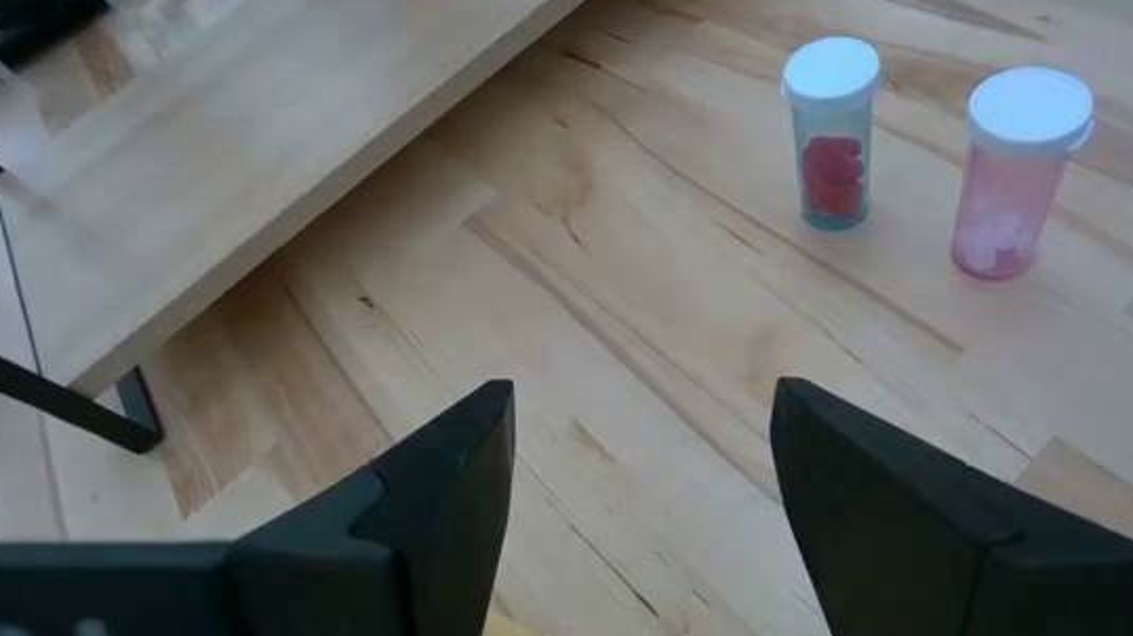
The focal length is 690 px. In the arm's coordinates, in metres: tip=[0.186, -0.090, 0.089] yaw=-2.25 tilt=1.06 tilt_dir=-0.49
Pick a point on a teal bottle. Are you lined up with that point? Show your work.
Teal bottle: at (835, 131)
Where the gripper would land, going straight down: (749, 582)
Error right in the picture ~ 0.050 m
Error up in the picture ~ 0.108 m
Picture right, in the arm's axes = (cos(yaw), sin(yaw)) = (cos(-2.25), sin(-2.25)) = (-0.628, -0.778)
Picture up, in the arm's axes = (-sin(yaw), cos(yaw)) = (0.778, -0.628)
Move = error right * picture right + error up * picture up = 0.050 * (-0.628, -0.778) + 0.108 * (0.778, -0.628) = (0.053, -0.107) m
Target = tip + move = (0.186, -0.090) + (0.053, -0.107) = (0.239, -0.197) m
Length of the move = sqrt(0.053**2 + (-0.107)**2) = 0.119 m
Lined up (within 0.02 m)? 0.119 >= 0.02, so no
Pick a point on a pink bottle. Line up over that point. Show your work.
Pink bottle: at (1016, 167)
Where the gripper would land, going straight down: (749, 582)
Error right in the picture ~ 0.087 m
Error up in the picture ~ 0.078 m
Picture right, in the arm's axes = (cos(yaw), sin(yaw)) = (cos(-2.25), sin(-2.25)) = (-0.628, -0.778)
Picture up, in the arm's axes = (-sin(yaw), cos(yaw)) = (0.778, -0.628)
Move = error right * picture right + error up * picture up = 0.087 * (-0.628, -0.778) + 0.078 * (0.778, -0.628) = (0.006, -0.117) m
Target = tip + move = (0.186, -0.090) + (0.006, -0.117) = (0.192, -0.207) m
Length of the move = sqrt(0.006**2 + (-0.117)**2) = 0.117 m
Lined up to begin with (within 0.02 m)? 0.117 >= 0.02, so no
